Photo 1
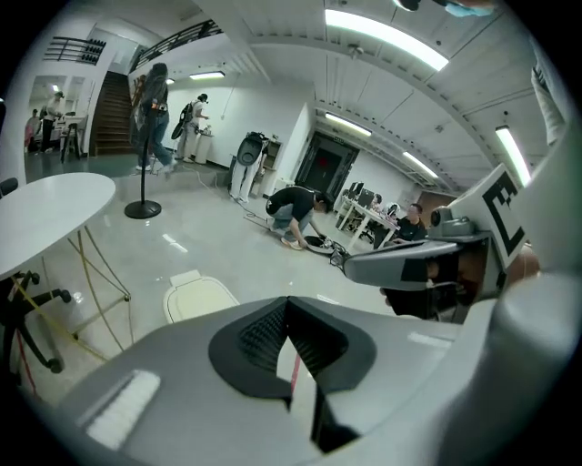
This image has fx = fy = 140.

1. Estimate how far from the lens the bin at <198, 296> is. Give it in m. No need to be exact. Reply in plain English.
The bin at <198, 296> sits about 0.4 m away.
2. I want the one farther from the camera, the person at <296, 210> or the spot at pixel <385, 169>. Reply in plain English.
Farther: the spot at pixel <385, 169>
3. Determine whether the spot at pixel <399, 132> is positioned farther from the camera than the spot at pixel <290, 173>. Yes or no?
no
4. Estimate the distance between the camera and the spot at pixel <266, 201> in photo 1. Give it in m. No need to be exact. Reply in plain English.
That's 2.9 m.
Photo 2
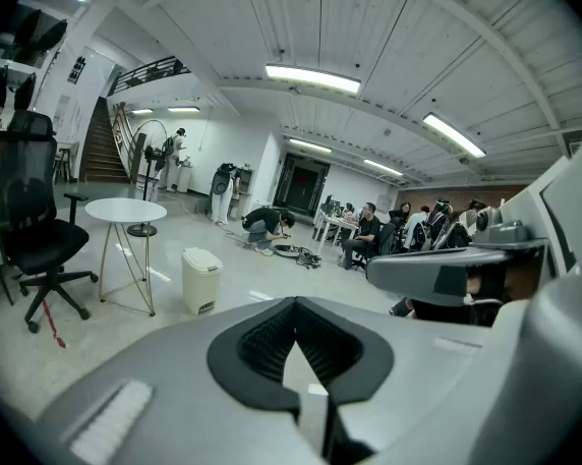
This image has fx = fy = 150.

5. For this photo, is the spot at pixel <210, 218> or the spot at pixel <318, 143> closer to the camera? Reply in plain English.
The spot at pixel <210, 218>.
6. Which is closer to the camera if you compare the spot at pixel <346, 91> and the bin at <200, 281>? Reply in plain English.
The bin at <200, 281> is the nearer one.
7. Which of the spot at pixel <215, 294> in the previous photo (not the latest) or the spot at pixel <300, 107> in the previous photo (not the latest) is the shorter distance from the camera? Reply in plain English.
The spot at pixel <215, 294> in the previous photo (not the latest) is closer.
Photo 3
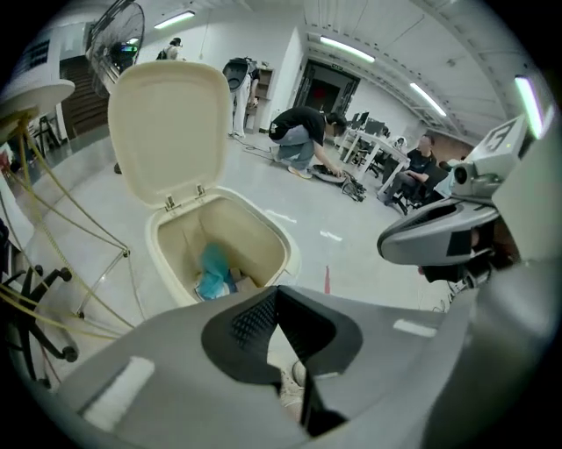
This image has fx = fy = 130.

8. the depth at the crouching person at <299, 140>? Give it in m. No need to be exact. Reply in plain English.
Approximately 1.1 m.
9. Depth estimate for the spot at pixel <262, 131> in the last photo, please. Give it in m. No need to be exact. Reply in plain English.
The spot at pixel <262, 131> in the last photo sits about 2.5 m away.
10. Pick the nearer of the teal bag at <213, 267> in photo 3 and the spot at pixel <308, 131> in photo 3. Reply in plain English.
I'd say the teal bag at <213, 267> in photo 3.
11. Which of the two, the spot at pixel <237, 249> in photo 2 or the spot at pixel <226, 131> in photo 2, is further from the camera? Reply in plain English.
The more distant is the spot at pixel <226, 131> in photo 2.
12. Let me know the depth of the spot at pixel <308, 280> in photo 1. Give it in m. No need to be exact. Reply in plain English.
1.2 m from the camera.
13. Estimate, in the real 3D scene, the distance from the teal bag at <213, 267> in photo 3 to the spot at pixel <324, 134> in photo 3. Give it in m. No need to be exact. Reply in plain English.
That's roughly 1.4 m.
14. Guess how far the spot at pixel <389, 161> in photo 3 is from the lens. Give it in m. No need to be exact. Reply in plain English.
The depth is 1.6 m.
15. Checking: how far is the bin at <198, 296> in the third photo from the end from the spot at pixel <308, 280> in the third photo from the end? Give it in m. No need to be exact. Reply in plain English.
Somewhere around 1.0 m.
